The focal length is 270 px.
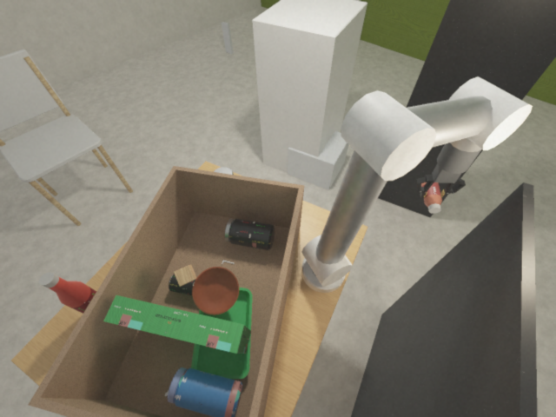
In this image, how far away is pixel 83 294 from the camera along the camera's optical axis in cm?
67.8

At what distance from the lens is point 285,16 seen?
4.394ft

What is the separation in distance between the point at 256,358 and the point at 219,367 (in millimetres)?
97

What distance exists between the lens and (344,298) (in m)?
1.495

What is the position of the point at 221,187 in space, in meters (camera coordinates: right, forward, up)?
(-0.175, 0.837, 0.065)

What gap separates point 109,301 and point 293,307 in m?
0.465

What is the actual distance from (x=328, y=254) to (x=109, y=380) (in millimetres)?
622

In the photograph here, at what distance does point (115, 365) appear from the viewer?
683 millimetres

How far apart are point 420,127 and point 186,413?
2.541 feet

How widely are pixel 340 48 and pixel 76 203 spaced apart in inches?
76.96

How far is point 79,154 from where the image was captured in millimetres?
1548

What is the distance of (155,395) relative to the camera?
26.15 inches

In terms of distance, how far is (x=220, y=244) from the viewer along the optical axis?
90.8 centimetres

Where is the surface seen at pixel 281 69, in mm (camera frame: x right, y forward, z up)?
(21, 1444, 740)

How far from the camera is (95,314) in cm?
58.7

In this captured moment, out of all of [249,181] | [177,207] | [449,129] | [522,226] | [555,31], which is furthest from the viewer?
[555,31]

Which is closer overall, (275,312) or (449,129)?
(449,129)

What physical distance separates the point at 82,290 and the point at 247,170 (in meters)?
1.504

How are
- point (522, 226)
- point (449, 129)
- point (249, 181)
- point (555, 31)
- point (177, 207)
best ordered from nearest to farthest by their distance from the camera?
1. point (449, 129)
2. point (522, 226)
3. point (249, 181)
4. point (177, 207)
5. point (555, 31)

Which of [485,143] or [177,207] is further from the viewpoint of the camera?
[177,207]

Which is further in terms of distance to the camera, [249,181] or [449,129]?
[249,181]

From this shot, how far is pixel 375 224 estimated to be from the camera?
5.821ft

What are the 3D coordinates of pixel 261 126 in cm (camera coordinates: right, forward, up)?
(-10.8, 182.5, 55.0)
